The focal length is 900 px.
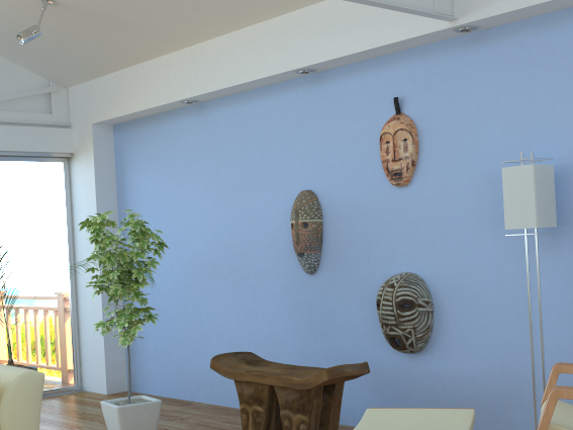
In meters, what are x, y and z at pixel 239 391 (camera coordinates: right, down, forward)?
(-0.27, 1.01, 5.12)

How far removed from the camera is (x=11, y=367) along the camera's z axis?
3.98 m

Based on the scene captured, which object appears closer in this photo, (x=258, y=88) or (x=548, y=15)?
(x=548, y=15)

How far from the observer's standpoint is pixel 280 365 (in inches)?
204

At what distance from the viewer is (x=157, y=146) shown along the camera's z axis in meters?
6.95

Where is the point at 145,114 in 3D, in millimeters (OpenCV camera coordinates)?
(-1098, -775, 6962)

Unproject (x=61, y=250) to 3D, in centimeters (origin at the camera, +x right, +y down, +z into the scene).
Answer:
(-189, 30, 748)

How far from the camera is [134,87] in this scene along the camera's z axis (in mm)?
6798

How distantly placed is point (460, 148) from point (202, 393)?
2.87 meters

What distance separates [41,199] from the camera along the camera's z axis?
7.39 meters

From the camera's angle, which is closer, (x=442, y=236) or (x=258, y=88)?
(x=442, y=236)

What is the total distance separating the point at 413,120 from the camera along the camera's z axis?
5.09 meters

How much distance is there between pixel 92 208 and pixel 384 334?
3.16 m

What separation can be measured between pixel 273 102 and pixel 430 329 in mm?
1897

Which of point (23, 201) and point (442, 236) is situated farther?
point (23, 201)

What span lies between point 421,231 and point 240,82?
5.44 ft

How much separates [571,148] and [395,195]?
3.70 ft

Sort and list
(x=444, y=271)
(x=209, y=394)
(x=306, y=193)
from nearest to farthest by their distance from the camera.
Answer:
(x=444, y=271) < (x=306, y=193) < (x=209, y=394)

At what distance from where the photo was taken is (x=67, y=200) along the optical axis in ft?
24.7

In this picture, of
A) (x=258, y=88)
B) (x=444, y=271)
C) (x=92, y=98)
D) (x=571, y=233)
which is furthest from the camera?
(x=92, y=98)

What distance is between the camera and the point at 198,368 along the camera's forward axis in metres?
6.62

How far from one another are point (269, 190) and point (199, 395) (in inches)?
67.2

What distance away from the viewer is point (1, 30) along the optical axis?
672 centimetres
